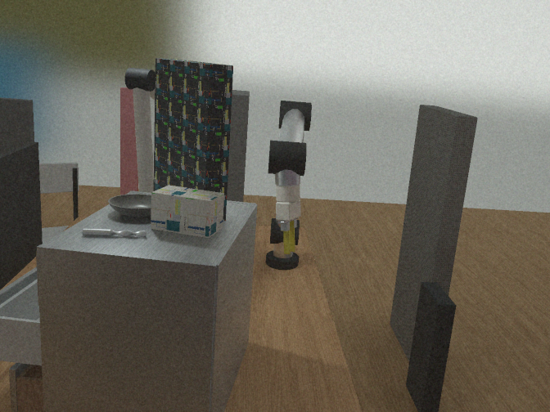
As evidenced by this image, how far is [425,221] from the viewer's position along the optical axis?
284.9cm

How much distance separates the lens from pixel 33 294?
1.167 meters

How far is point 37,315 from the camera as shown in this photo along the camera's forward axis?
3.899ft

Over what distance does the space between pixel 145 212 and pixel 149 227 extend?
5.3cm

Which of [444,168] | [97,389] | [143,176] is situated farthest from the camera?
[444,168]

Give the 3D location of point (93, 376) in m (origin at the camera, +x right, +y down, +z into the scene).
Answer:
(-0.323, 0.304, 1.000)

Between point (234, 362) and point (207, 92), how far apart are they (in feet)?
1.899

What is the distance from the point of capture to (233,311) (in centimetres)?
112.5

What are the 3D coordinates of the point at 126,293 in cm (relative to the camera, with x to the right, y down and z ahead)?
(-25.2, 14.8, 94.9)

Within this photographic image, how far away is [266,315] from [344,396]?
0.412m

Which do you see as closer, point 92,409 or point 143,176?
point 92,409

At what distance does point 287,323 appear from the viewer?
5.019 feet

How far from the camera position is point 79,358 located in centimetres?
99.4

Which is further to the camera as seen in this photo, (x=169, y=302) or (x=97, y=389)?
(x=97, y=389)

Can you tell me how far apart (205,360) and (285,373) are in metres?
0.372

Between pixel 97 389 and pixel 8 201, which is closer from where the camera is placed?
pixel 97 389

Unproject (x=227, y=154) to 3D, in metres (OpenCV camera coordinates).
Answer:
(-0.095, -0.106, 1.128)

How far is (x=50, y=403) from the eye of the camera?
3.365ft

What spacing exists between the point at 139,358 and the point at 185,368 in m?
0.083

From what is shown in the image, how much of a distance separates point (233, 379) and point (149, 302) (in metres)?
0.371

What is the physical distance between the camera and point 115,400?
1007mm

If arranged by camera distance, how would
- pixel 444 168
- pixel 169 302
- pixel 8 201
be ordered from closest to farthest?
pixel 169 302
pixel 8 201
pixel 444 168

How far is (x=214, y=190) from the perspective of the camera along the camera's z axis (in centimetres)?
112.8
